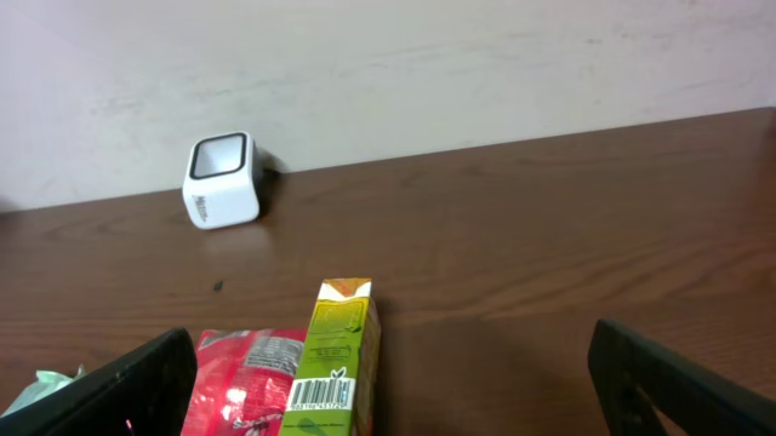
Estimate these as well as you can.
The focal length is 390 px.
How far left/right must the TCP travel to sit in line with the green tea carton near x=332, y=388? Give it in inches. left 1.1 inches
Robot, how far forward along the gripper's pointing direction is the green tea carton near x=332, y=388 from your fingertips? Give it in inches. 3.3 inches
What vertical offset, in the gripper frame, lies between the green tea carton near x=332, y=388 and the gripper's approach axis? Give it in inches. down 4.1 inches
